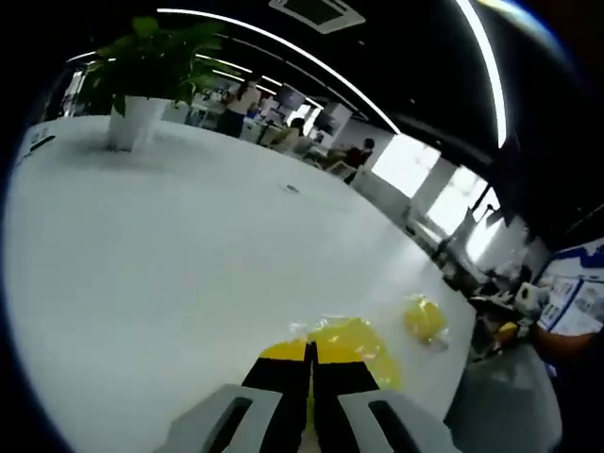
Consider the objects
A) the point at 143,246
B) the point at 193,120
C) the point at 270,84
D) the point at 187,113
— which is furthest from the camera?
the point at 270,84

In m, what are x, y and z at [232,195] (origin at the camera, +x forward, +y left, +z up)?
(0.334, 0.143, 0.087)

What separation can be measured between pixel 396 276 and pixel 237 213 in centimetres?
36.6

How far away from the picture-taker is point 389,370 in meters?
0.139

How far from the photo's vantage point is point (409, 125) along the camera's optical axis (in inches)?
149.00

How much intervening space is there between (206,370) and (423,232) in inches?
89.73

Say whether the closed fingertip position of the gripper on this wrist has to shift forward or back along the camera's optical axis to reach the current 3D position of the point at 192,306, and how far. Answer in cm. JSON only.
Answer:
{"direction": "forward", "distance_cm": 2.0}

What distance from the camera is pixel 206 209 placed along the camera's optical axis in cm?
26.1

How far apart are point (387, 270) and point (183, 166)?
0.498 metres

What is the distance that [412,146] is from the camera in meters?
4.214

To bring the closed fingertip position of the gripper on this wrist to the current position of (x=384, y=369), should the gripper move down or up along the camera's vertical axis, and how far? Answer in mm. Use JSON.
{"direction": "down", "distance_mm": 57}

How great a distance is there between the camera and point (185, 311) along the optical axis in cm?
13.6

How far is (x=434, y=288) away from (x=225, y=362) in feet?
1.994

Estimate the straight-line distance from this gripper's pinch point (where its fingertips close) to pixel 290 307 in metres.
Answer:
0.087

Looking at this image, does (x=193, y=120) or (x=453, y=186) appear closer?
(x=193, y=120)

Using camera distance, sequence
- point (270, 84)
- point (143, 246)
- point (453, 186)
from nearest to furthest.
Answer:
1. point (143, 246)
2. point (453, 186)
3. point (270, 84)

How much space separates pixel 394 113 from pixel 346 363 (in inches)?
206.95

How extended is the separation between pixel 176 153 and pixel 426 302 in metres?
0.610

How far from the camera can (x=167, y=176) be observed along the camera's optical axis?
0.266 m

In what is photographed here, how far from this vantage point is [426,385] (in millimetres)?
191

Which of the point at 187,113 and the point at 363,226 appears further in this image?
the point at 187,113

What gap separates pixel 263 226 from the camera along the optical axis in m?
0.309

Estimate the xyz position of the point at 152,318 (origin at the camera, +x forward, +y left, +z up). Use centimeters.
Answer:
(11.2, 12.6, -5.9)

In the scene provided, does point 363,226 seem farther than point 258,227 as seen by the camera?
Yes

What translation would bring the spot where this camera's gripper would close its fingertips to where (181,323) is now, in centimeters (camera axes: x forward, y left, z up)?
(0.2, 10.2, -1.3)

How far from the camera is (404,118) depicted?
11.639 ft

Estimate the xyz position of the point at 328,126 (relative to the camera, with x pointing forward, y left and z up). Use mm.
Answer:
(3176, -304, 2119)
